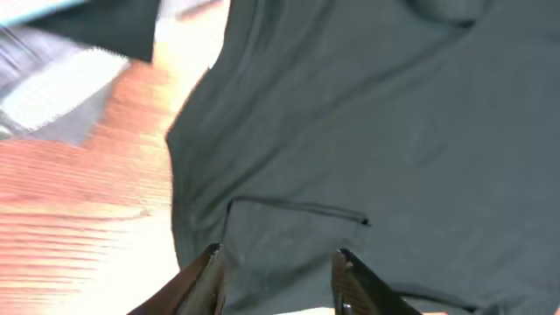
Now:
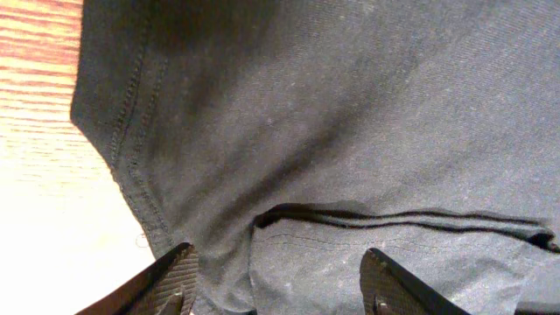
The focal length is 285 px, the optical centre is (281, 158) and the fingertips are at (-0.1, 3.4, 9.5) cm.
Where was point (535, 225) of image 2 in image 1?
[360, 214]
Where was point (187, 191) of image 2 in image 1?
[203, 180]
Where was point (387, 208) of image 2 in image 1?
[293, 198]
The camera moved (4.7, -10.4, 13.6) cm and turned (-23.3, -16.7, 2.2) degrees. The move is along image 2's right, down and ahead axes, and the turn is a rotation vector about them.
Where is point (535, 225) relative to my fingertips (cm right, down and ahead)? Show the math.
In image 1: (360, 214)
Lens distortion: small
Without the rotation = (360, 214) rotated by (23.3, 16.7, -2.2) degrees = (462, 90)
Shift in y = 90 - 225 = -135 px
Pixels from centre = 90 - 158 = -68 px
Depth = (focal length * move down - pixels from centre * move ahead) / shift = (285 * (-10.4) - (-68) * 13.6) / (-135) = (-2964 - (-924.8)) / (-135) = -2039.2 / (-135) = 15.1 cm
Right of the camera: about 13.6 cm
Down from the camera: about 3.6 cm
Offset = (right, down, depth) - fingertips = (13.6, 3.6, 15.1) - (-0.1, 3.4, 9.5) = (13.7, 0.2, 5.6) cm
Between the fingers? no
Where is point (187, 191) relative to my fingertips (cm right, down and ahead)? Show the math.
In image 1: (203, 180)
Lens distortion: small
Without the rotation = (203, 180) rotated by (23.3, 16.7, -2.2) degrees = (286, 63)
Shift in y = 63 - 191 = -128 px
Pixels from centre = 63 - 158 = -95 px
Depth = (focal length * move down - pixels from centre * move ahead) / shift = (285 * (-10.4) - (-95) * 13.6) / (-128) = (-2964 - (-1292)) / (-128) = -1672 / (-128) = 13.1 cm
Right of the camera = (x - centre x) * depth / focal length = (187 - 281) * 13.1 / 285 = -4.3 cm
Down from the camera = (y - centre y) * depth / focal length = (191 - 158) * 13.1 / 285 = 1.5 cm
Offset = (right, down, depth) - fingertips = (-4.3, 1.5, 13.1) - (-0.1, 3.4, 9.5) = (-4.2, -1.9, 3.6) cm
Between the fingers? no
